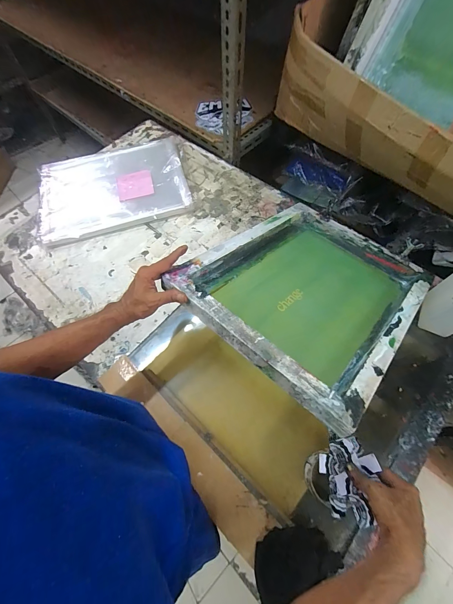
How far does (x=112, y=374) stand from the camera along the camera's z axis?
57.5 centimetres

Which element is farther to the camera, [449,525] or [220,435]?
[449,525]

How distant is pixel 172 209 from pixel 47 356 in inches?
19.91

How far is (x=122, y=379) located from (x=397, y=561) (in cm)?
51.8

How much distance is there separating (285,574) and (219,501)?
13.7cm

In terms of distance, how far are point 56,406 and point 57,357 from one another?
16.6 cm

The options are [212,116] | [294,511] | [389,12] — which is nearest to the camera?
[294,511]

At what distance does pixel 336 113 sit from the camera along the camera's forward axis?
589 millimetres

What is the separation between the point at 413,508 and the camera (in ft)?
1.18

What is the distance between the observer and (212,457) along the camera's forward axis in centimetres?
49.8

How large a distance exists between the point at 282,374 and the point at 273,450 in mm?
256

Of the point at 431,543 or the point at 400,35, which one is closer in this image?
the point at 400,35

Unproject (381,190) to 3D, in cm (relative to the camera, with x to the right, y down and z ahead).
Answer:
(44.7, -32.1, 75.8)

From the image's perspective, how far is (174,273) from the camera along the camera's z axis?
455mm

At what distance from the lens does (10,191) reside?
1836 millimetres

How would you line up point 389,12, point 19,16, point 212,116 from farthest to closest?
point 19,16 > point 212,116 > point 389,12

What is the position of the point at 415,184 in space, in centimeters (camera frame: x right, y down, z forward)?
(40.5, -25.2, 56.4)

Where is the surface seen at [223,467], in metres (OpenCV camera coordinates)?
(-0.005, 0.309, 0.489)

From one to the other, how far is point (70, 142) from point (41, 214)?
1657mm

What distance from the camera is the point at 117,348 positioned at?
602 millimetres

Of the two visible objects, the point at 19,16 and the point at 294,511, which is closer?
the point at 294,511

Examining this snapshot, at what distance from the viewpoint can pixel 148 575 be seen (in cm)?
20.9

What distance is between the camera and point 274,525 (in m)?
0.45
